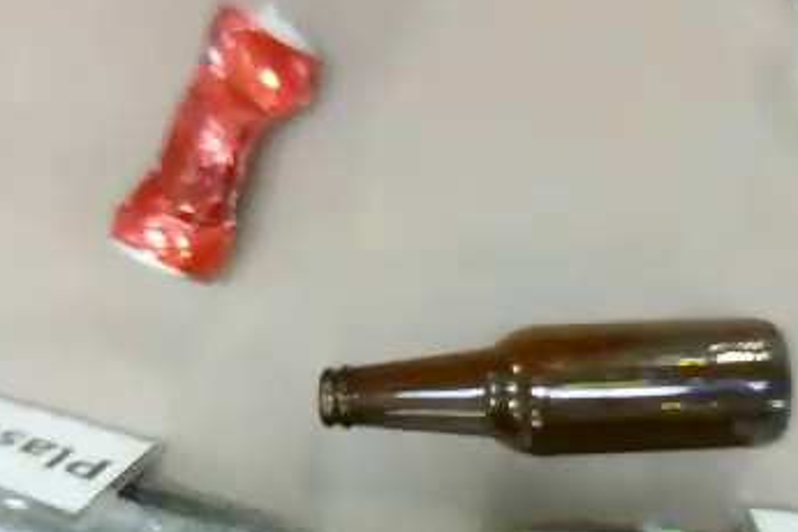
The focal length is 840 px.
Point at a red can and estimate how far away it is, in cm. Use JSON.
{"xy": [257, 68], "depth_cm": 35.2}
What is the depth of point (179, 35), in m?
0.396
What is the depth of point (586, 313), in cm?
36.6
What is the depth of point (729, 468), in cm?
35.4
